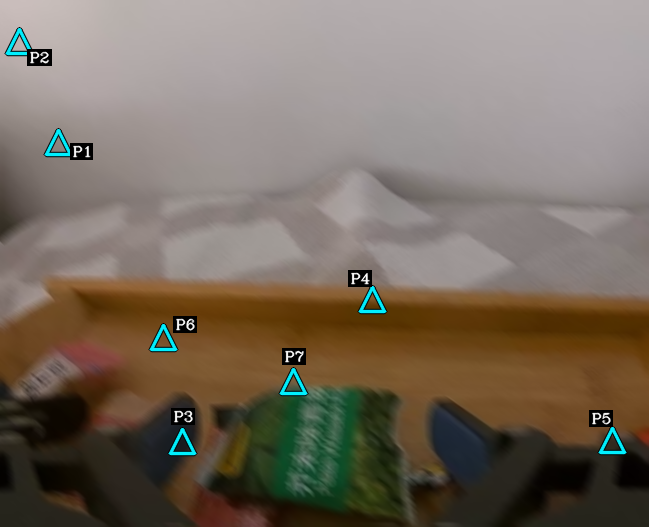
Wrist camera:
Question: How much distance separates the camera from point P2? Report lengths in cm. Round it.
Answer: 38 centimetres

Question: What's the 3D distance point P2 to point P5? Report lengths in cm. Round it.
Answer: 55 centimetres

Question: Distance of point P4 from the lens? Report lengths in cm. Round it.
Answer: 21 centimetres

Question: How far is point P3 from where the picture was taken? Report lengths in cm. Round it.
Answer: 12 centimetres

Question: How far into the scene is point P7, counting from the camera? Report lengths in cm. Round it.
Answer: 20 centimetres

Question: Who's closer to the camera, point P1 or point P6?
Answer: point P6

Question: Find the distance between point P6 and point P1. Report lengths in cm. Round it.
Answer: 34 centimetres

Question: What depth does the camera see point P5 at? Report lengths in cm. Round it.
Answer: 8 centimetres

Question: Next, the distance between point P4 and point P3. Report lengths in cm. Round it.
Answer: 12 centimetres

